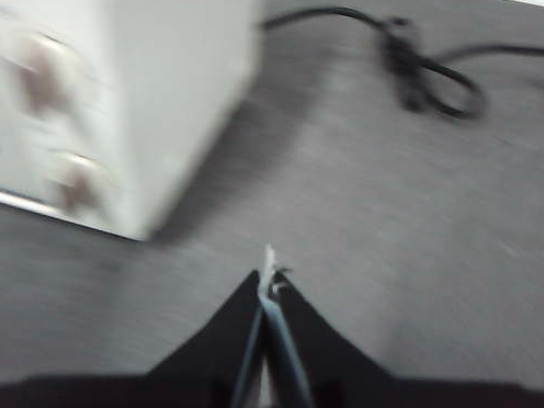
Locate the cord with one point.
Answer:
[434,79]

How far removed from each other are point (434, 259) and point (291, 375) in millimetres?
287

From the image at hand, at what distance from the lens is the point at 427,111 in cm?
46.7

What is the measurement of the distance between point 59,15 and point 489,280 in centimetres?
30.7

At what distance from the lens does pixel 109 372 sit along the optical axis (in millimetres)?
288

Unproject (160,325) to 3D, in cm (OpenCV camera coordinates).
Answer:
(-6.9, 7.5, 31.0)

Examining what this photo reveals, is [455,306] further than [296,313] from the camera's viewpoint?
Yes

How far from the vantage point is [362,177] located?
1.326 feet

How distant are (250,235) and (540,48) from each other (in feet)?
1.336

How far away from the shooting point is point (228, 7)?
0.327m

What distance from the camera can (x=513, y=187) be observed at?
40.7 cm

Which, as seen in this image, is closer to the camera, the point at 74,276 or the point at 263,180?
the point at 74,276

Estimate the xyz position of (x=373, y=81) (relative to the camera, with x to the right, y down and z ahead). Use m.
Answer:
(0.102, -0.123, 0.493)

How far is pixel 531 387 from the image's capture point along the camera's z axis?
299 mm

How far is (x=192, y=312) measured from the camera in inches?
12.47

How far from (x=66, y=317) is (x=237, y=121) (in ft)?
0.715

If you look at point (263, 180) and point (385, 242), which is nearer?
point (385, 242)

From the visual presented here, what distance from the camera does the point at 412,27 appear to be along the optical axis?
56.7cm
